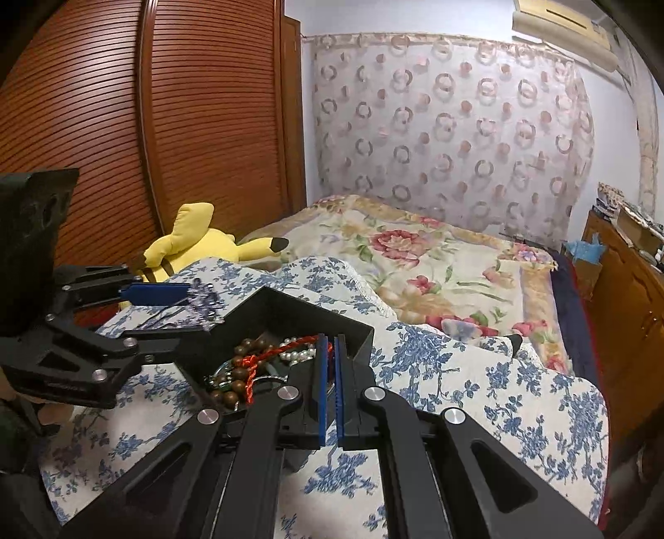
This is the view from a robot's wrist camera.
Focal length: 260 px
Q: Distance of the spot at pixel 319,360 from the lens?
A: It's roughly 9.9 cm from the lens.
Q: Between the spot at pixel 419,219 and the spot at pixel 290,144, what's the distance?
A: Around 81.4 cm.
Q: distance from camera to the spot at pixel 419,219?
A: It's 128.5 cm away.
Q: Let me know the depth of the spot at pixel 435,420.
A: It's about 6.8 cm away.
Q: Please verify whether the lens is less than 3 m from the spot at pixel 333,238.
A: Yes
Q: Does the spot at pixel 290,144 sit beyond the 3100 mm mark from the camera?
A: No
